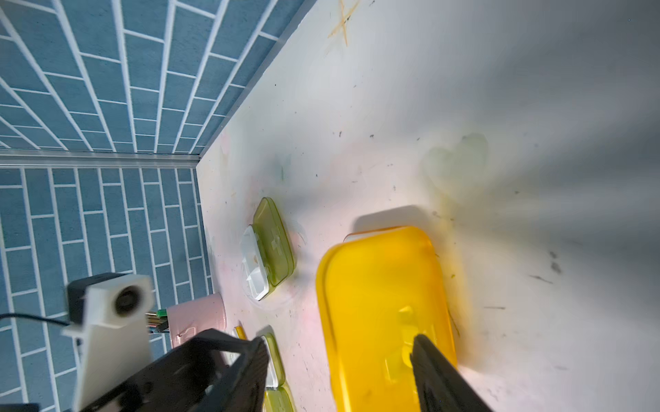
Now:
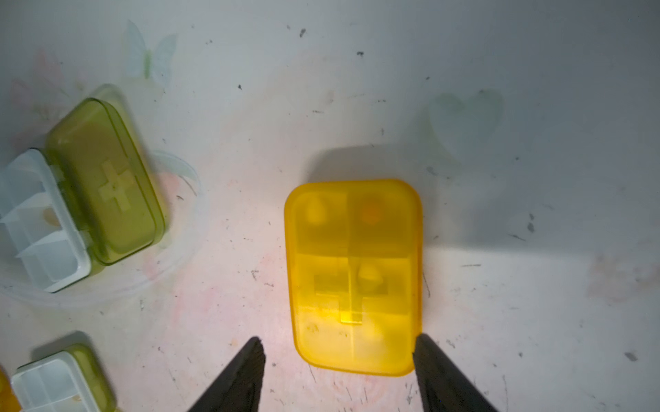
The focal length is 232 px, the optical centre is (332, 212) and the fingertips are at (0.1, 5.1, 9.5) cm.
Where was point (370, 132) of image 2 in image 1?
[387, 190]
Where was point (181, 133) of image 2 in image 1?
[296, 208]
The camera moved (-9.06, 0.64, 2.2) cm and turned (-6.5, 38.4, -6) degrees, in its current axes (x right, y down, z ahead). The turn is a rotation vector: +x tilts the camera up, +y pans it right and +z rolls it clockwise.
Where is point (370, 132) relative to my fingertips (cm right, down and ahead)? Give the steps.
Match in image 1: (387, 190)
Lens distortion: small
Corrected for the turn = (387, 190) rotated by (6.5, -38.4, 6) degrees = (227, 157)
Shift in x = 227 - 370 = -143 px
Pixels from centre = 227 - 332 = -105 px
Depth = (focal length * move right - pixels from centre * move ahead) / shift = (232 * (-9.06) - (-105) * 2.2) / (-143) = (-2101.92 - (-231)) / (-143) = -1870.92 / (-143) = 13.1 cm
Right of the camera ~ 2.2 cm
Down from the camera ~ -4.2 cm
Offset = (right, down, depth) - fingertips = (2.2, -4.2, 13.1) - (0.1, 5.1, 9.5) = (2.1, -9.3, 3.6) cm
Is that point where the fingertips would close? no
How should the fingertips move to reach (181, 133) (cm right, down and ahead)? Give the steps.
Match in image 1: (296, 208)
Lens distortion: small
Corrected for the turn = (296, 208) rotated by (6.5, -38.4, 6) degrees = (82, 156)
Shift in x = 82 - 181 = -99 px
Pixels from centre = 82 - 332 = -250 px
Depth = (focal length * move right - pixels from centre * move ahead) / shift = (232 * (-9.06) - (-250) * 2.2) / (-99) = (-2101.92 - (-550)) / (-99) = -1551.92 / (-99) = 15.7 cm
Right of the camera ~ -10.3 cm
Down from the camera ~ -5.0 cm
Offset = (right, down, depth) - fingertips = (-10.3, -5.0, 15.7) - (0.1, 5.1, 9.5) = (-10.4, -10.1, 6.2) cm
Is that point where the fingertips would close? no
